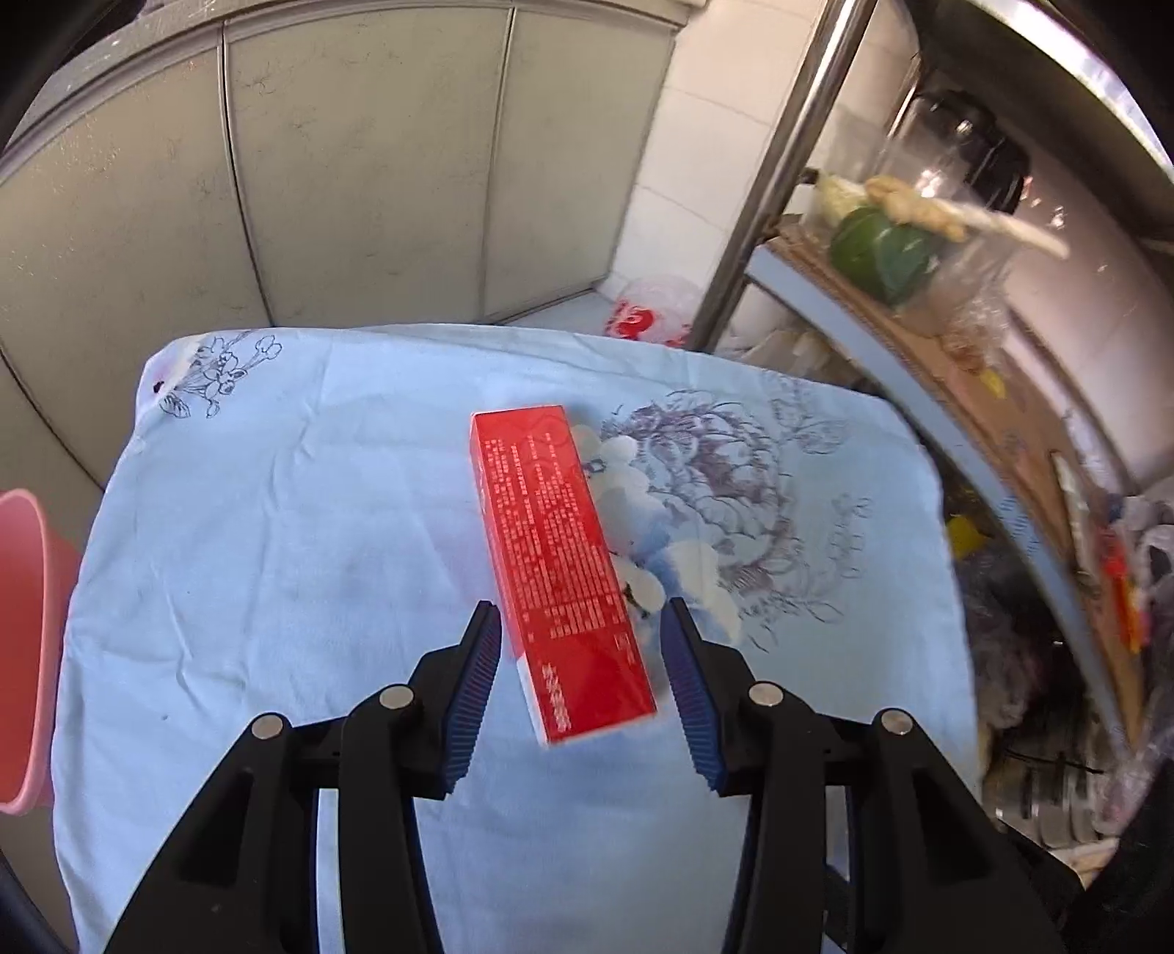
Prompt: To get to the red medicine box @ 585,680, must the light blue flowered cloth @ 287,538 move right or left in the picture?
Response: right

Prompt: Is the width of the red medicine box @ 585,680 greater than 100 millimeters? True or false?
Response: false

